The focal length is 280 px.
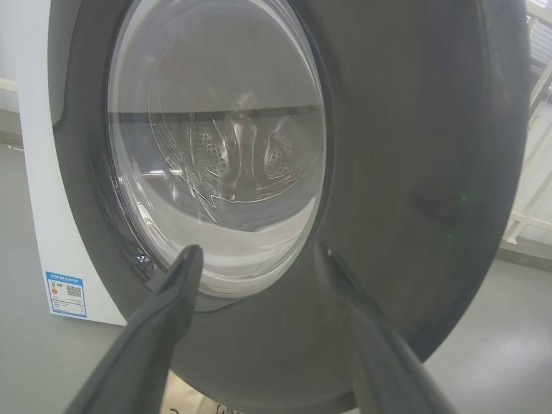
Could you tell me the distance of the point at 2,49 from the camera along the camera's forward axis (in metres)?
1.076

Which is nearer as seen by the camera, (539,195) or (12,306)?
(12,306)

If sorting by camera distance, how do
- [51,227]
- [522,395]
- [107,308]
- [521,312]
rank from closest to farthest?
[51,227]
[107,308]
[522,395]
[521,312]

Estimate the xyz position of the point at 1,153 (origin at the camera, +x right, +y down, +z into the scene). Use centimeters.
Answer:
(-111.2, -21.9, 108.0)

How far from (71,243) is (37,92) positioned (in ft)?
0.785

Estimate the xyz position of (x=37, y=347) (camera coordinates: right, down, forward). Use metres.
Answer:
(-0.449, 0.264, 0.488)

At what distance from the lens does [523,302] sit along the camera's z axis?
116.7cm

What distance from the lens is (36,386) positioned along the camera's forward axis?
433 millimetres

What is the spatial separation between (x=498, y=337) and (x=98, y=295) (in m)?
1.182

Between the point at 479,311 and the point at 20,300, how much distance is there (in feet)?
4.528

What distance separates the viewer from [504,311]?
106.9 cm

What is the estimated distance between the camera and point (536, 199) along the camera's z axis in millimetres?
1506

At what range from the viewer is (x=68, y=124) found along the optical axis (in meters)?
0.354

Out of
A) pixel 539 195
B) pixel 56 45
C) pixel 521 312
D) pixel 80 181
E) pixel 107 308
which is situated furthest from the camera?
pixel 539 195

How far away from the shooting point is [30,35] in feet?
1.088

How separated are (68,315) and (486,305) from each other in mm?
1351

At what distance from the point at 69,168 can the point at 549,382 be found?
1297 millimetres

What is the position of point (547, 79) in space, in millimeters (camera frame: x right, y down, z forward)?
(1212, -572, 1267)

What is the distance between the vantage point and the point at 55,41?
316 millimetres

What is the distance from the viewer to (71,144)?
0.363 meters

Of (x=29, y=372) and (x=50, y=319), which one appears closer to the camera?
(x=29, y=372)

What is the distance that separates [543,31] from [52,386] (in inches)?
76.92
